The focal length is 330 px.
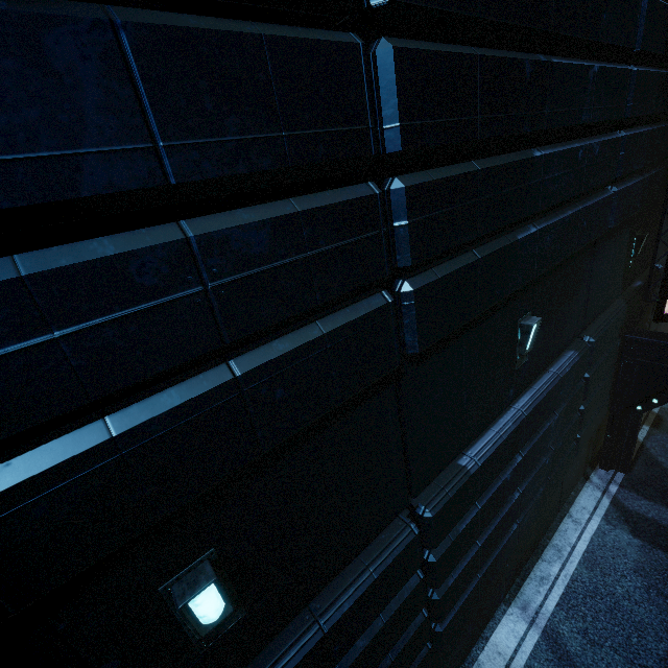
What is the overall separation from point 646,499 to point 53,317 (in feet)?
47.4

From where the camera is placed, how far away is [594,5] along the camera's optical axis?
13.7 ft

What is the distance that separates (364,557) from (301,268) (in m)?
3.65

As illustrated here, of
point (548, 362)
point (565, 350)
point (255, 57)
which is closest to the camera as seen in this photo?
point (255, 57)

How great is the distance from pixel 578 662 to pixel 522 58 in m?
11.0

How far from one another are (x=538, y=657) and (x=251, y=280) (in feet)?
33.9

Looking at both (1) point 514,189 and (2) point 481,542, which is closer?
(1) point 514,189

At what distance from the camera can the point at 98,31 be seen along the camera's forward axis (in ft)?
4.82

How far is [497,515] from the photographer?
20.4ft

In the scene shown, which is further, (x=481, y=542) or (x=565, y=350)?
(x=565, y=350)

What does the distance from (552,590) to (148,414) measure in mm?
10909

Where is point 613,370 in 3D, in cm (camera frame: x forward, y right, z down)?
(945, 790, 102)

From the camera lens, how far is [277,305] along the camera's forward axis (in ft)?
7.59

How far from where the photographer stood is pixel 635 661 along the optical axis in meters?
6.99

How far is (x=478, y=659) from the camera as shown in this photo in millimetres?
7449

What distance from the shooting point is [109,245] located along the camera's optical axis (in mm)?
1689

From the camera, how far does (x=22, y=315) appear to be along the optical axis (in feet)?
4.97

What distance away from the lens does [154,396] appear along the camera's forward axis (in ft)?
6.63

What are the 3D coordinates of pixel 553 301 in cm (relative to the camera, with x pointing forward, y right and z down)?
(605, 398, -60)

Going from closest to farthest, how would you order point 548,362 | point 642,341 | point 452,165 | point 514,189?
point 452,165 → point 514,189 → point 548,362 → point 642,341

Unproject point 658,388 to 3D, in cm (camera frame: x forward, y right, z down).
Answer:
(906, 879, 149)

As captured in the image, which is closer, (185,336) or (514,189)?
(185,336)

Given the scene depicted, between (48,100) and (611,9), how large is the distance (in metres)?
6.70
